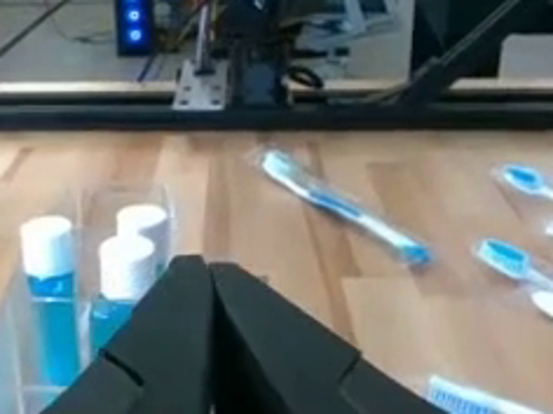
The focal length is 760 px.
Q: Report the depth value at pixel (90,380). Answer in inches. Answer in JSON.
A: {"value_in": 2.7}
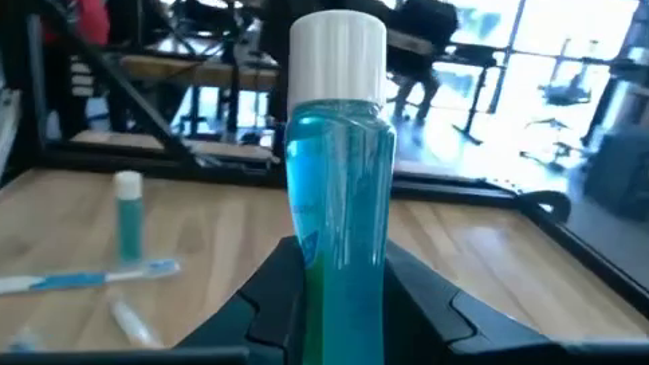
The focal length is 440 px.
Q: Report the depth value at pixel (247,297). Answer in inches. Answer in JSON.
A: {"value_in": 2.8}
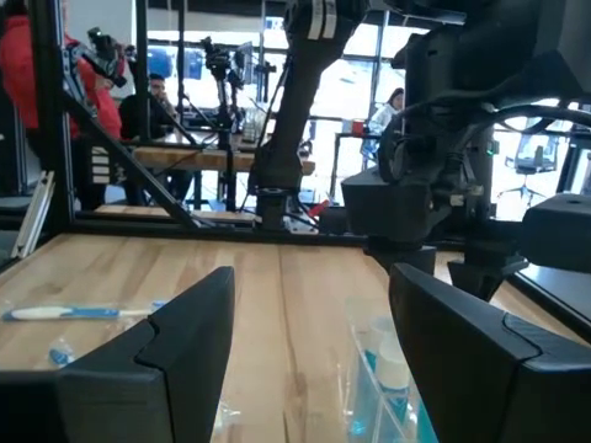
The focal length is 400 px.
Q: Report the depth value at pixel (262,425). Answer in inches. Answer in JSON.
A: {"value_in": 12.2}
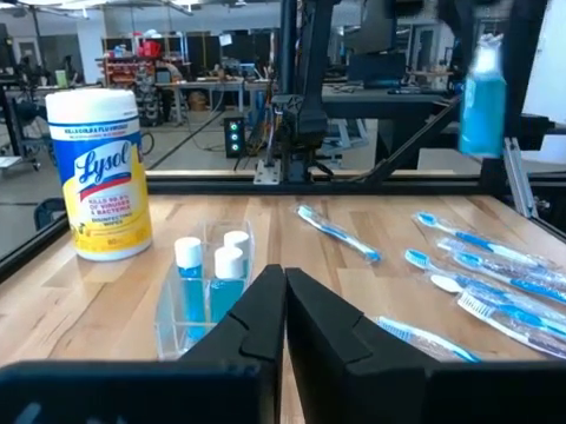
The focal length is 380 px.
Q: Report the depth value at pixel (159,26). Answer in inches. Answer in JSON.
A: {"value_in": 176.6}
